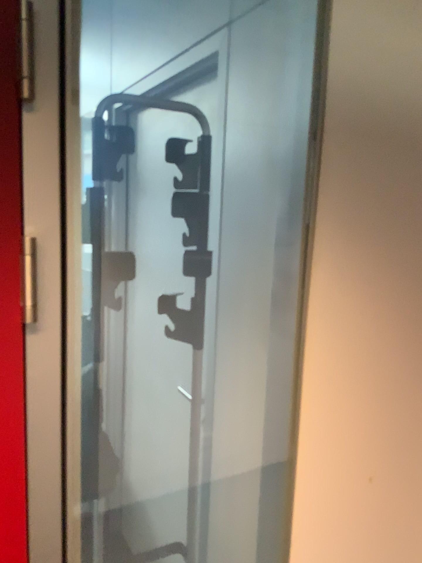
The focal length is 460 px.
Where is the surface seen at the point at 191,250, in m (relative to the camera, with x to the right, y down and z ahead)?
(-0.06, -0.08, 1.42)

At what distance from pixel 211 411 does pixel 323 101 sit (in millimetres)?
943

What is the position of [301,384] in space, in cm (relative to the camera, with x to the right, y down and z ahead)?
(19, 22, 95)

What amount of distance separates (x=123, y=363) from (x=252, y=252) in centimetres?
102

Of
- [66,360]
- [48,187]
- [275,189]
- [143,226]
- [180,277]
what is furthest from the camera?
[143,226]

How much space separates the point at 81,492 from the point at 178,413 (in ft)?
2.82

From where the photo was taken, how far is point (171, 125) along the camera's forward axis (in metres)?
1.72

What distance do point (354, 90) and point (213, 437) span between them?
937 mm

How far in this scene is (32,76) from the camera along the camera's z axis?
0.62 meters

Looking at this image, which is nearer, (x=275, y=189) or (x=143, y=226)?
(x=275, y=189)

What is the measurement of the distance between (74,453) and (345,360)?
58 centimetres

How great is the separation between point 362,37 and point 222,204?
21.0 inches

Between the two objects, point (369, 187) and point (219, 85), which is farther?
point (219, 85)

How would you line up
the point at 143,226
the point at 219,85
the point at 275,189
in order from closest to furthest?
1. the point at 275,189
2. the point at 219,85
3. the point at 143,226

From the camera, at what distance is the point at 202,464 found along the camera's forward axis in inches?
52.1

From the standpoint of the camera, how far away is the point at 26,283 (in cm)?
66

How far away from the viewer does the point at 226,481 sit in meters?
1.26

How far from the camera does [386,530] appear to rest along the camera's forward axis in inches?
45.8

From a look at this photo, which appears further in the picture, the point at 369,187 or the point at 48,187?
the point at 369,187

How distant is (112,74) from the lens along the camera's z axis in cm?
199

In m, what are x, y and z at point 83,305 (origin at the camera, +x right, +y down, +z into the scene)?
(-0.20, 0.05, 0.73)

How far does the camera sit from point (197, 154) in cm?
145

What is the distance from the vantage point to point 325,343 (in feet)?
3.18
